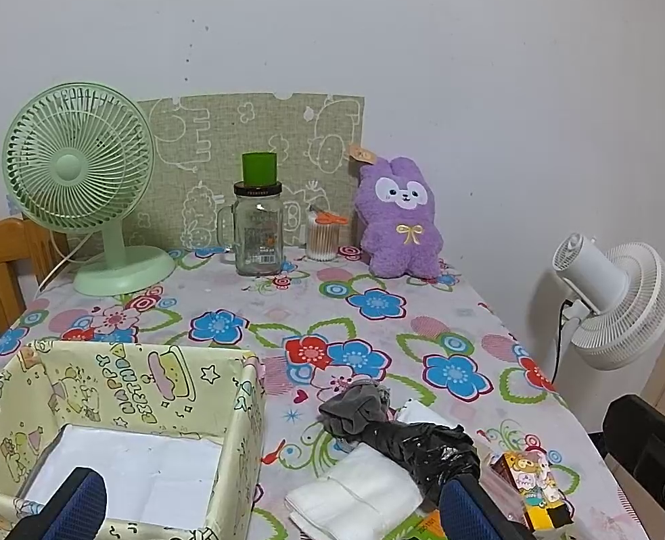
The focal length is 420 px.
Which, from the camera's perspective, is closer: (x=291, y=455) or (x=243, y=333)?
(x=291, y=455)

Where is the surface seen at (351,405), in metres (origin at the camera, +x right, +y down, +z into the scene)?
(0.017, 0.108, 0.323)

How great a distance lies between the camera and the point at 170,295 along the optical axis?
565 mm

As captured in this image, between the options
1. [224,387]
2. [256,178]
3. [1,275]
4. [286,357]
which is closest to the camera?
[224,387]

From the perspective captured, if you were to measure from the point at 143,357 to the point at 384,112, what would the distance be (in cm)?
60.6

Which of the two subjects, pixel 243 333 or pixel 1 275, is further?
pixel 1 275

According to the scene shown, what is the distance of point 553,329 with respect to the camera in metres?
0.96

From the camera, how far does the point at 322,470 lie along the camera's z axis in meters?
0.30

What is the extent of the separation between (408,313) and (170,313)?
1.050 ft

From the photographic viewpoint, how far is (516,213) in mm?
825

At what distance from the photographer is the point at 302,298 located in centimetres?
57.7

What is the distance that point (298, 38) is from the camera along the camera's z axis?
639mm

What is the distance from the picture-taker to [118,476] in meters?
0.26

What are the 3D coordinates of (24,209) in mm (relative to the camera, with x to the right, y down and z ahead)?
(-420, -108, 465)

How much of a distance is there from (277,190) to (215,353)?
0.37 m

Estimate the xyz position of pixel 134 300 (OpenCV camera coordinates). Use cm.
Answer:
(-28.2, 3.6, 54.9)

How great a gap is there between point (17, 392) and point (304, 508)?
0.24 m

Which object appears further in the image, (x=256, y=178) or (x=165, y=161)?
(x=165, y=161)

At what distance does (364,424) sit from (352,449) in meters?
0.03

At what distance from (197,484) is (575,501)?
320 mm

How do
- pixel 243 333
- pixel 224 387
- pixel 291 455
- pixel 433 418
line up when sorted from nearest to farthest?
pixel 224 387 < pixel 291 455 < pixel 433 418 < pixel 243 333

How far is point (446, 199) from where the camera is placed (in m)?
0.79

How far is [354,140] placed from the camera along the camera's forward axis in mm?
726
